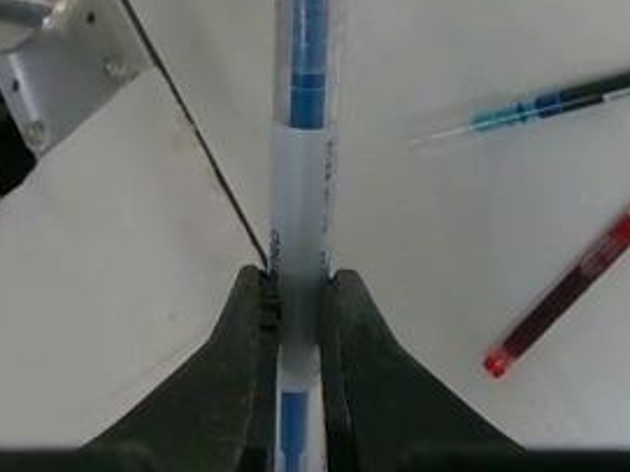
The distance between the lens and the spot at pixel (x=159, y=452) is 8 cm.
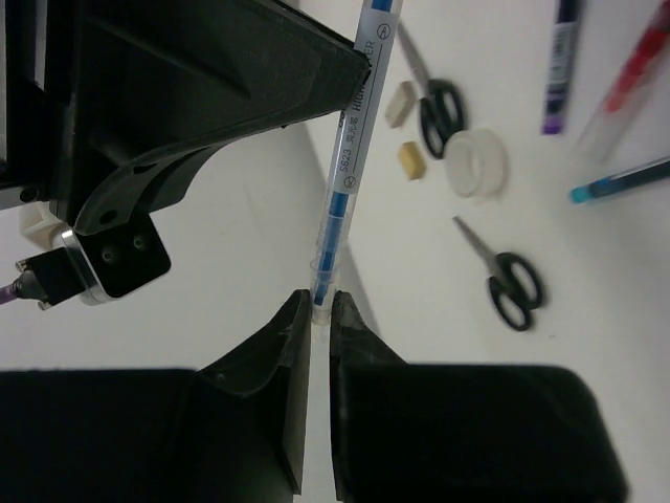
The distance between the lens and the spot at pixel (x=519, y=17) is 24 cm.
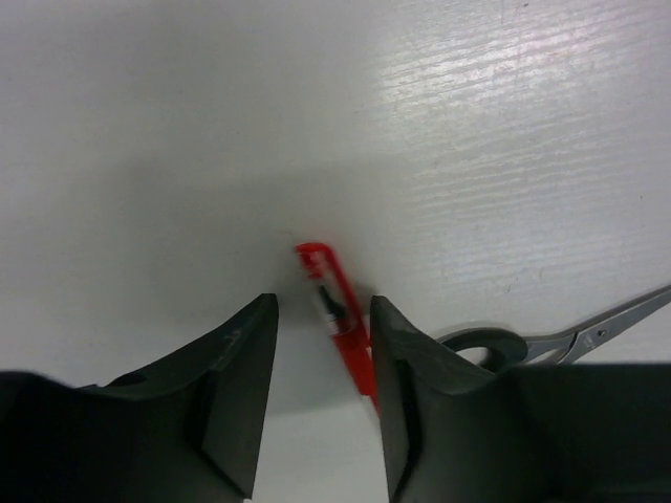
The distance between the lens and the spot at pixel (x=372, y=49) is 12 cm.
